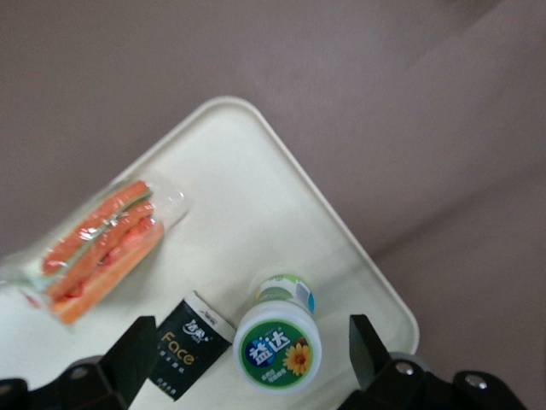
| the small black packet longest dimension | 7.4 centimeters |
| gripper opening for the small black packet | 5.2 centimeters |
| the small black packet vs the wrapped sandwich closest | the wrapped sandwich |
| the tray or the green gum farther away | the tray |
